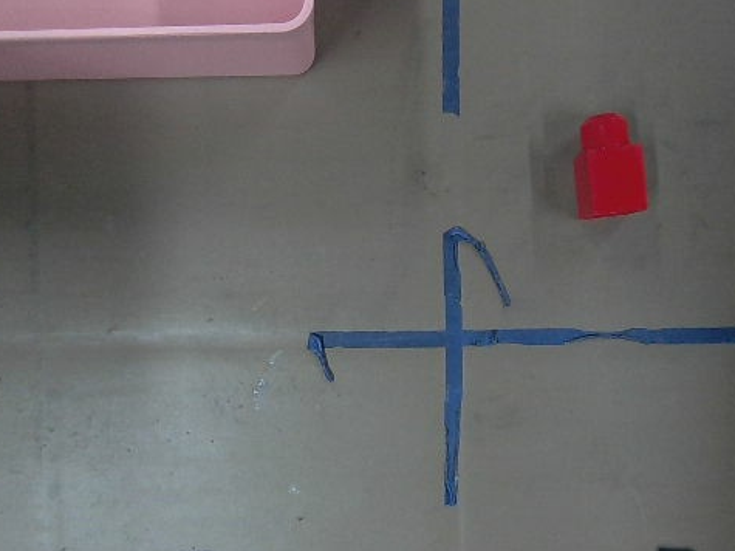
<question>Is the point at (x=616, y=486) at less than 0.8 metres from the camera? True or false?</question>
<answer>True</answer>
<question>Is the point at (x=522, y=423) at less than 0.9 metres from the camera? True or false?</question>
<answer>True</answer>
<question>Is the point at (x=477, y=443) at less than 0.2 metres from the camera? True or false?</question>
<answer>False</answer>
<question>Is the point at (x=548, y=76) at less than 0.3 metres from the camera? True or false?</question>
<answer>False</answer>
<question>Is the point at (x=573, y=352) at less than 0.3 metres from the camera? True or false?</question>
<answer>False</answer>
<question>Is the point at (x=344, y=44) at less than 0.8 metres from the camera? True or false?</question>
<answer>True</answer>
